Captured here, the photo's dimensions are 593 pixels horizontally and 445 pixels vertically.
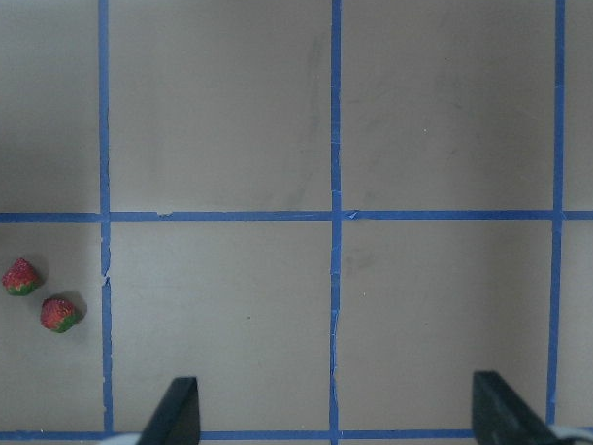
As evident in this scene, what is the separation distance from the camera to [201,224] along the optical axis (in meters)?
0.475

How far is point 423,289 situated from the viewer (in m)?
0.480

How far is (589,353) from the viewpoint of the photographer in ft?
1.591

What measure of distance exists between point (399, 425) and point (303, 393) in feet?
0.362

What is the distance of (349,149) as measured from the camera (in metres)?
0.472

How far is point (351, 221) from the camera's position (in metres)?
0.476

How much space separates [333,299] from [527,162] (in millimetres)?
251

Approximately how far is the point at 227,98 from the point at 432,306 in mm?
308

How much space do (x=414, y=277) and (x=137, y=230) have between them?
0.297m

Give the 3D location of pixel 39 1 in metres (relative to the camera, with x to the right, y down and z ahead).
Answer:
(-0.264, -0.227, 0.461)

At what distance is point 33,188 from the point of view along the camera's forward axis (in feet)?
1.545

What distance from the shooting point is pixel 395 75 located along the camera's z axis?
46.8 centimetres

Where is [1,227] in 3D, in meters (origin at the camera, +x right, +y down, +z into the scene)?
(-0.310, 0.006, 0.473)

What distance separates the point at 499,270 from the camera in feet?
1.574

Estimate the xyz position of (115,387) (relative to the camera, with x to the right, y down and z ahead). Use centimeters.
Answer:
(-19.3, 17.6, 48.3)

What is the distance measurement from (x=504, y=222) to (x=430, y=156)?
4.13 inches

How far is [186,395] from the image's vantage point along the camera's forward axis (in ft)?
0.435

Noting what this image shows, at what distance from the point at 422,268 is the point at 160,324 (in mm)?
285
